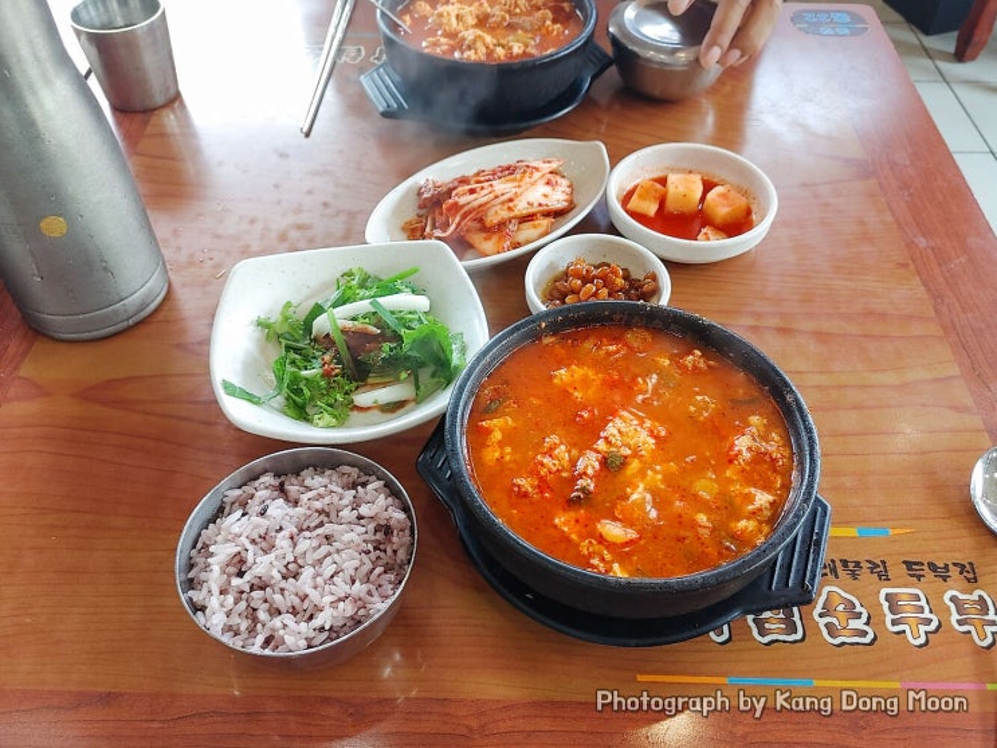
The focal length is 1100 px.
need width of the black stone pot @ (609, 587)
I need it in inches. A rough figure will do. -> 7
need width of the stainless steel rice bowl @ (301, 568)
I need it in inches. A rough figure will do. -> 4
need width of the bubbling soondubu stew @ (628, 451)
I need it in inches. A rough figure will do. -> 6
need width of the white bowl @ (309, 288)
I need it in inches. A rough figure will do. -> 6
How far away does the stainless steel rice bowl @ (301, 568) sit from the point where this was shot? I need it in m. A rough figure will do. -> 0.48
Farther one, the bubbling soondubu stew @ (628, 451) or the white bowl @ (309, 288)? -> white bowl
